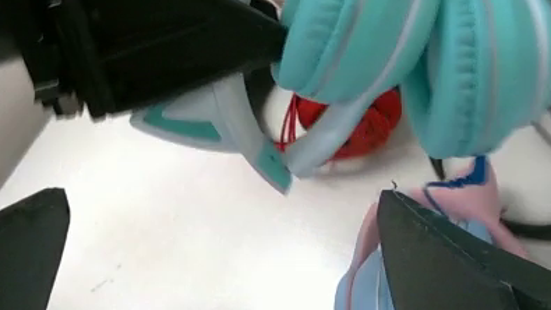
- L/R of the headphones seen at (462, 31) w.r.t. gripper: Right
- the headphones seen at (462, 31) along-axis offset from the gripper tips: 85 mm
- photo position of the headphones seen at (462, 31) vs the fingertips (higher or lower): Higher
